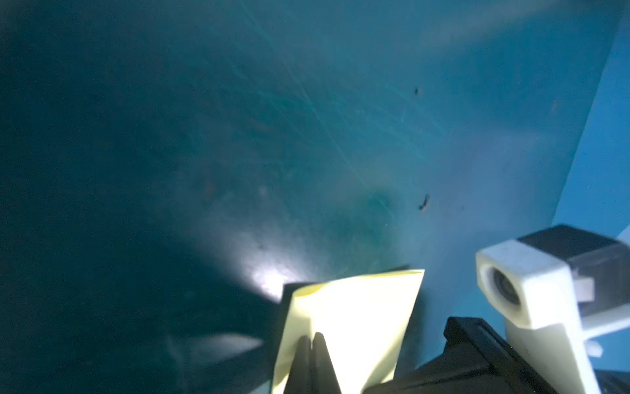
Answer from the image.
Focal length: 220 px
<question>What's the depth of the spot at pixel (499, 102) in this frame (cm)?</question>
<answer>Its depth is about 15.9 centimetres.</answer>
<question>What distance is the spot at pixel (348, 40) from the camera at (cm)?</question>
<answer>I'd say 7.7 centimetres.</answer>
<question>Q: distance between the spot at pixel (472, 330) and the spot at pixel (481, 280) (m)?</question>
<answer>Just about 0.066 metres.</answer>
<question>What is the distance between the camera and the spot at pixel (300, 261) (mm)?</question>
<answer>Its depth is about 82 millimetres.</answer>
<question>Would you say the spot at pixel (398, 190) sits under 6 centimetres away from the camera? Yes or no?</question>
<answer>no</answer>
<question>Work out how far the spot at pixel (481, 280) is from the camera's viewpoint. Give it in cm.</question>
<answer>The spot at pixel (481, 280) sits about 11.7 centimetres away.</answer>
